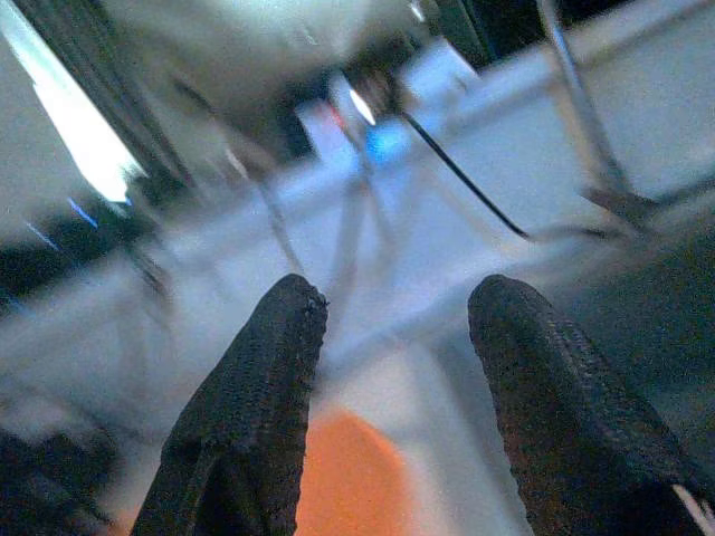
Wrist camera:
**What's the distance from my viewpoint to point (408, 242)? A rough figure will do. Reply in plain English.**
I'd say 0.54 meters.

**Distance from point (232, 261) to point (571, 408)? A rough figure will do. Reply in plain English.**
Somewhere around 0.51 meters.

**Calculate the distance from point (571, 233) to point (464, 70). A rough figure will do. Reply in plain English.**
About 0.23 meters, straight-line.

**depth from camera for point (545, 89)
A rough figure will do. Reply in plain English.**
0.51 meters, roughly.

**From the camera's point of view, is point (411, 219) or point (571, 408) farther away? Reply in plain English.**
Point (411, 219) lies farther out.

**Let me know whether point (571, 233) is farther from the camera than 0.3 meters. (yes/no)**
Yes

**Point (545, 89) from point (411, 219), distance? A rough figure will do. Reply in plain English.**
About 0.21 meters.

